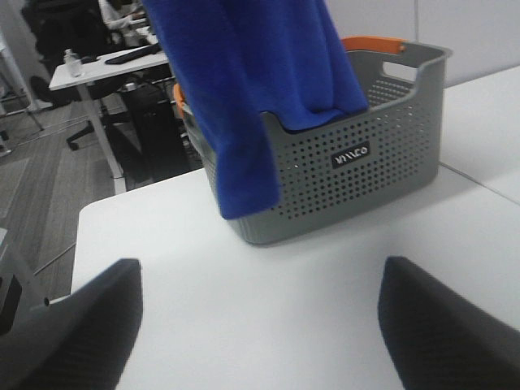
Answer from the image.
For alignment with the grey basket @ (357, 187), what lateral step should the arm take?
right 11.7 centimetres

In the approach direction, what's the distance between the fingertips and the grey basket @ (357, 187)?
32.1 centimetres

